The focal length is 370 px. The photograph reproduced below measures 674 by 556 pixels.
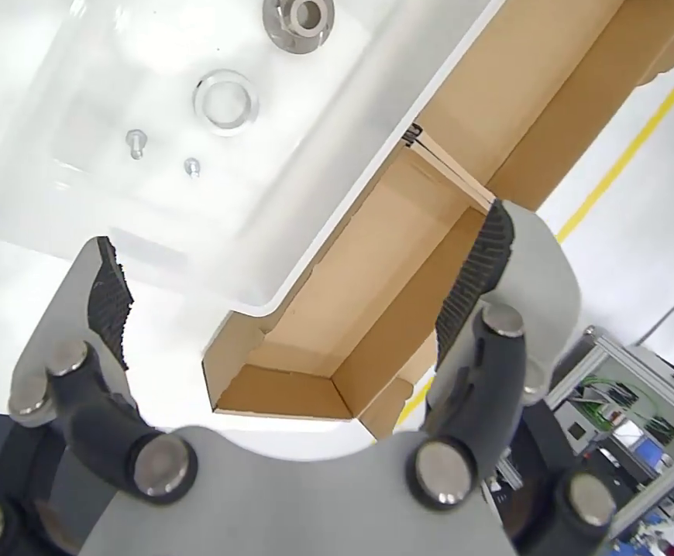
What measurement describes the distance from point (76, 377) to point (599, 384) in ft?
10.890

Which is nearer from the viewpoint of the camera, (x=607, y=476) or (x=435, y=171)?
(x=435, y=171)

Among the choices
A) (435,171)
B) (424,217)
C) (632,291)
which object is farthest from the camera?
(632,291)

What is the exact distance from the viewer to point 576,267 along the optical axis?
7.186 feet

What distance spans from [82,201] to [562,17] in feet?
1.629

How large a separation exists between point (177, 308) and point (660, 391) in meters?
3.027

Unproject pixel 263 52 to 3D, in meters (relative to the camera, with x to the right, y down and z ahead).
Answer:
(-0.058, -0.171, 0.260)

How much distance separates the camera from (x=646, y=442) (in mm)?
2684

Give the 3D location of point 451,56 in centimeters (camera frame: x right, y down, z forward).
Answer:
(7.5, -14.6, 23.3)

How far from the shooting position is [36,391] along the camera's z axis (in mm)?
74

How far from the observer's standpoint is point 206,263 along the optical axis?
1.163 feet

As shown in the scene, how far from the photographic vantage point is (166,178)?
11.35 inches

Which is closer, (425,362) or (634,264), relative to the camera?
(425,362)

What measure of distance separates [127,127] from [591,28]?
494 mm

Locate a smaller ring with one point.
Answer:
[225, 99]

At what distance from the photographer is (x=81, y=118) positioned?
0.774 ft

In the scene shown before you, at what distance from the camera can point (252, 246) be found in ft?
1.197

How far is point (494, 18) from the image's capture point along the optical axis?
323mm

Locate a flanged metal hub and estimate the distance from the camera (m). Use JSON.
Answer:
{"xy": [298, 13], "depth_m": 0.236}
